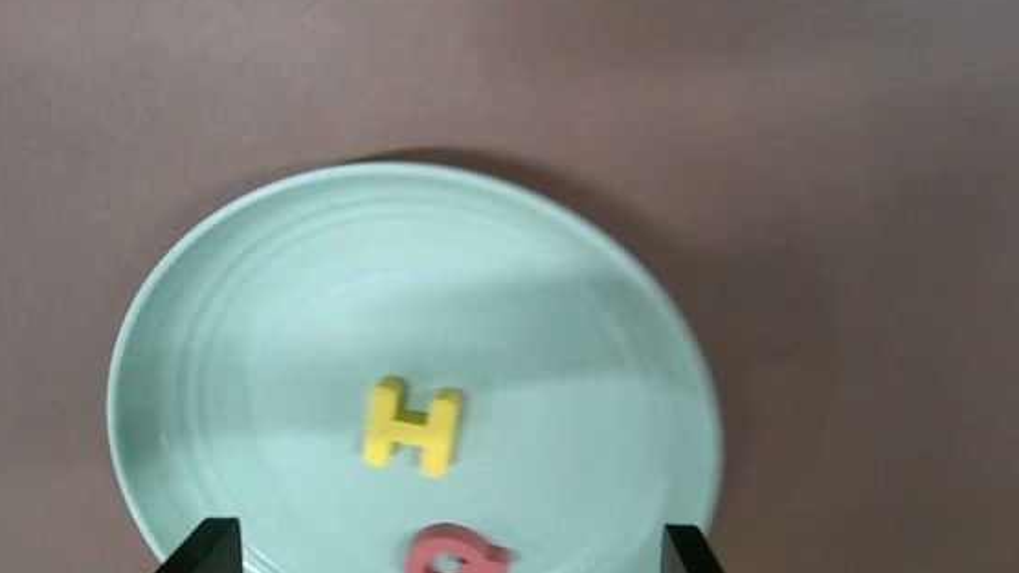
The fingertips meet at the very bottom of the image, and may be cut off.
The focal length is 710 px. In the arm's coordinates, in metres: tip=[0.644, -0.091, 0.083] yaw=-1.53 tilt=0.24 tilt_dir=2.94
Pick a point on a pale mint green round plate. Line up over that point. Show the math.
Pale mint green round plate: at (235, 320)
Going straight down, the gripper lands at: (481, 393)
Error right in the picture: about -0.082 m
Error up in the picture: about 0.027 m
Picture right, in the arm's axes = (cos(yaw), sin(yaw)) = (cos(-1.53), sin(-1.53)) = (0.041, -0.999)
Picture up, in the arm's axes = (-sin(yaw), cos(yaw)) = (0.999, 0.041)
Move = error right * picture right + error up * picture up = -0.082 * (0.041, -0.999) + 0.027 * (0.999, 0.041) = (0.024, 0.083) m
Target = tip + move = (0.644, -0.091) + (0.024, 0.083) = (0.668, -0.008) m
Distance to move = sqrt(0.024^2 + 0.083^2) = 0.086 m
Lined up already (within 0.02 m)? 0.086 >= 0.02, so no
